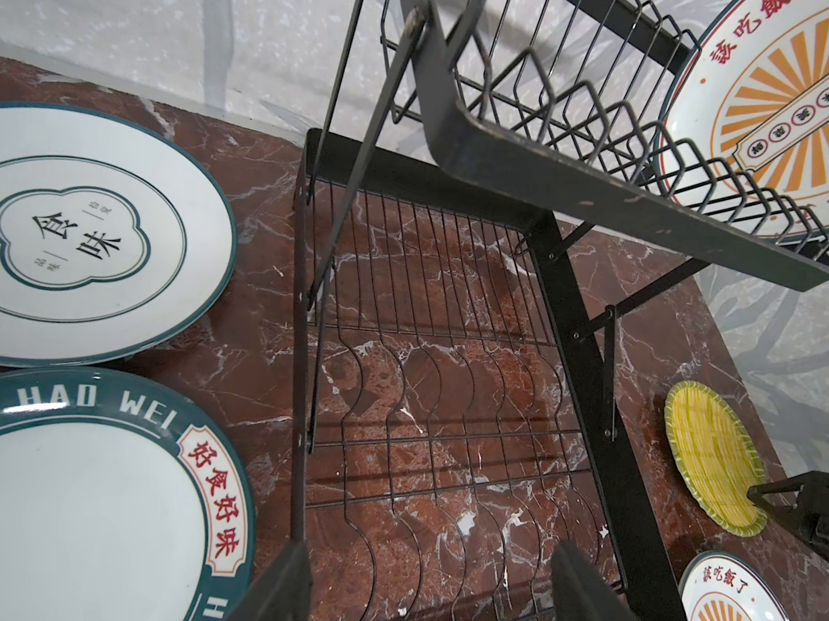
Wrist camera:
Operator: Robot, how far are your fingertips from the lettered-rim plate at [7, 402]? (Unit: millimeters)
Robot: 266 millimeters
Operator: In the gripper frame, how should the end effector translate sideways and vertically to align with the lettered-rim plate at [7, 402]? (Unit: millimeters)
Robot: 236 millimeters to the left / 38 millimeters down
